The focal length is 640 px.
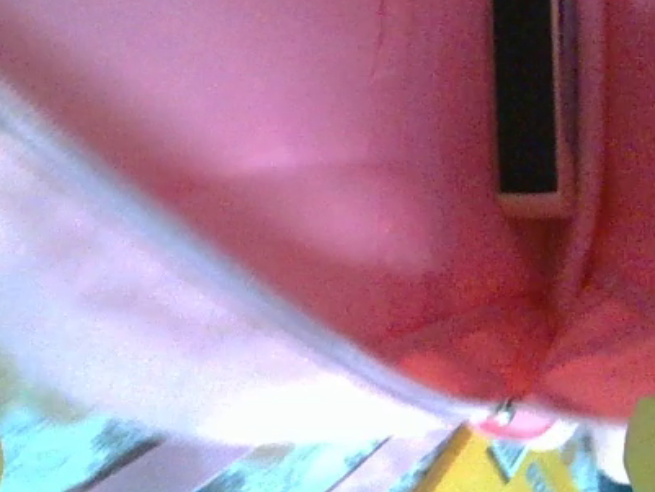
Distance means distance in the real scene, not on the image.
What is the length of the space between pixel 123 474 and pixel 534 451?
292 mm

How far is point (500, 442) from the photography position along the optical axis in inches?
17.10

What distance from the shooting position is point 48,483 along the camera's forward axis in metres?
0.267

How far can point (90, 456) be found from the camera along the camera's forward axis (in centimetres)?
27.7

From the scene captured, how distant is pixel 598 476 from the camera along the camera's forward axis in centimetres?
54.0

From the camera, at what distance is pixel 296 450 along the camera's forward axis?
0.345 metres

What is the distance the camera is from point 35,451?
26.2cm

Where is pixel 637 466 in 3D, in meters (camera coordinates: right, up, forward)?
(0.045, -0.032, 0.097)

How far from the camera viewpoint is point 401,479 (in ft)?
1.303

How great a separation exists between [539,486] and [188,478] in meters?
0.270

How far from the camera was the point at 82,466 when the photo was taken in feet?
0.903

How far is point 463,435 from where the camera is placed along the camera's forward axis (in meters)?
0.418

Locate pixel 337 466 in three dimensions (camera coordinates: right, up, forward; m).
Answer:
(0.005, -0.122, 0.365)

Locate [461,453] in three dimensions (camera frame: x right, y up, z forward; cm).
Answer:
(8.3, -12.9, 41.1)
